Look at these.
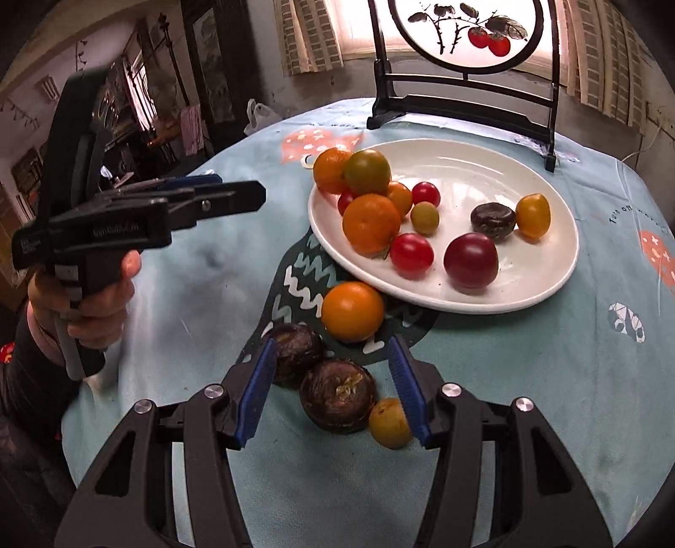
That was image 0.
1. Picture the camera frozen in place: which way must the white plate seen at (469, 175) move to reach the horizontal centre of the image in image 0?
left
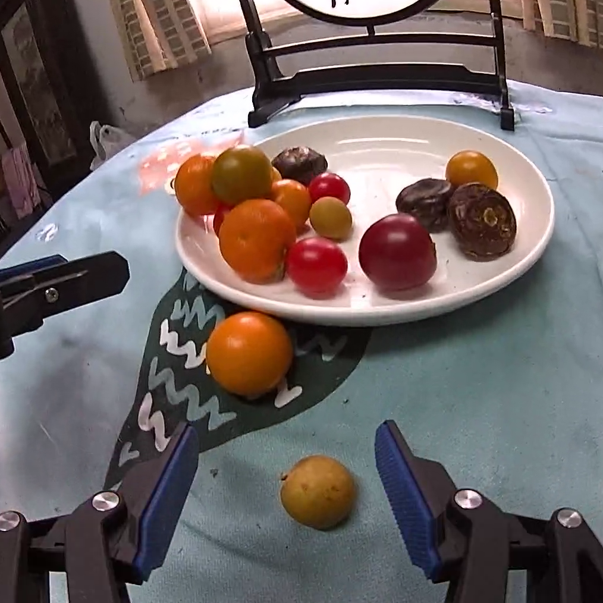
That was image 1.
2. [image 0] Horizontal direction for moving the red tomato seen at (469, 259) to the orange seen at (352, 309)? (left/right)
left
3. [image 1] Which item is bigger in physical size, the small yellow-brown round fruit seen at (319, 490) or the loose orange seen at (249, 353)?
loose orange
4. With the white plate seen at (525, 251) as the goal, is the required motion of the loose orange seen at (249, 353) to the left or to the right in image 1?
right
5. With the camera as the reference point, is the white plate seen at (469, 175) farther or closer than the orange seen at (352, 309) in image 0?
farther
